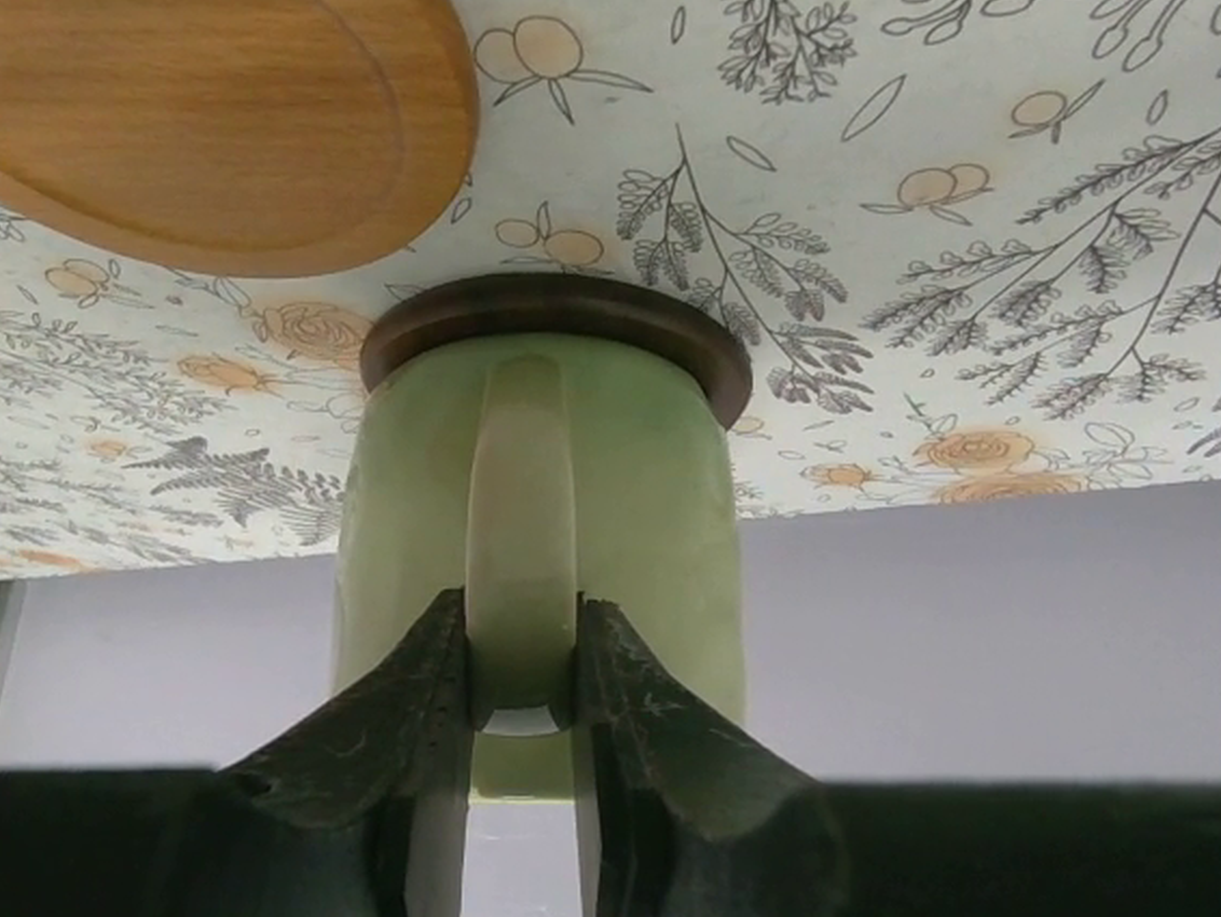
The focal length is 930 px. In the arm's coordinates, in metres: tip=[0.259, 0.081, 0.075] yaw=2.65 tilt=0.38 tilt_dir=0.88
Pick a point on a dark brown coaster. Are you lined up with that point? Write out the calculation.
Dark brown coaster: at (497, 305)
Spot straight below the gripper: (569, 252)
Error right in the picture: about -0.014 m
Error up in the picture: about -0.011 m
Picture right, in the arm's axes = (cos(yaw), sin(yaw)) = (cos(2.65), sin(2.65)) = (-0.882, 0.472)
Picture up, in the arm's axes = (-sin(yaw), cos(yaw)) = (-0.472, -0.882)
Move = error right * picture right + error up * picture up = -0.014 * (-0.882, 0.472) + (-0.011) * (-0.472, -0.882) = (0.018, 0.003) m
Goal = tip + move = (0.259, 0.081) + (0.018, 0.003) = (0.277, 0.084) m
Distance to move = sqrt(0.018^2 + 0.003^2) = 0.018 m
Lined up (within 0.02 m)? 0.018 < 0.02, so yes
